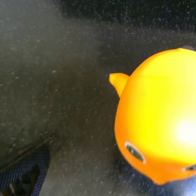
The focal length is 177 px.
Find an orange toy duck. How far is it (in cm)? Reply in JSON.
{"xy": [172, 115], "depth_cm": 7.3}
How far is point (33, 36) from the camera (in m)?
0.252
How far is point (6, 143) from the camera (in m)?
0.227
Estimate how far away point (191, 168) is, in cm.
7.9
